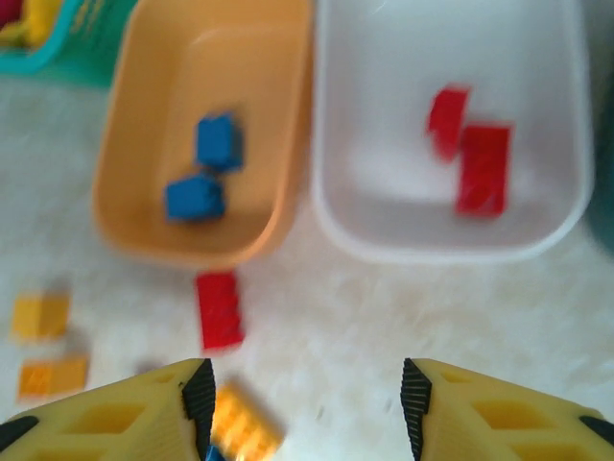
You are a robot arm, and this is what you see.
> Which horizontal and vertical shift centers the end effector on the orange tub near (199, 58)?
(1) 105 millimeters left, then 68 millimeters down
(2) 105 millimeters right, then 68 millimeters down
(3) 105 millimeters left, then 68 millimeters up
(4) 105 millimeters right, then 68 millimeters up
(3)
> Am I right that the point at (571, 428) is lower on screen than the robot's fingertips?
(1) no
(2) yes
(2)
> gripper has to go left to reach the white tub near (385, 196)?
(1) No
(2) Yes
(1)
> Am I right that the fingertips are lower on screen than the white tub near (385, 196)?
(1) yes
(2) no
(1)
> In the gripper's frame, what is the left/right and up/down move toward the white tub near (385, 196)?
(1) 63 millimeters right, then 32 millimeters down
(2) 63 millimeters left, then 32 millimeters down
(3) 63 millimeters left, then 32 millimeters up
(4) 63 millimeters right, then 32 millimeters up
(1)
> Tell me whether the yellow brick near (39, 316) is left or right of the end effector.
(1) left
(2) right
(1)
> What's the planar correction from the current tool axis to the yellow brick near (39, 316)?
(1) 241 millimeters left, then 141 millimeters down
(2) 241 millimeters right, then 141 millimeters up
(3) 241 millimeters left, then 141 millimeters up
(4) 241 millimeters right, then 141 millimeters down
(1)
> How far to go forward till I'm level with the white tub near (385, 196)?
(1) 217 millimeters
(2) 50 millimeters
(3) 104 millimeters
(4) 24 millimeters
(1)
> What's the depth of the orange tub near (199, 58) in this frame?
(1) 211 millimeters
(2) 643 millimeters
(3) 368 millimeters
(3)
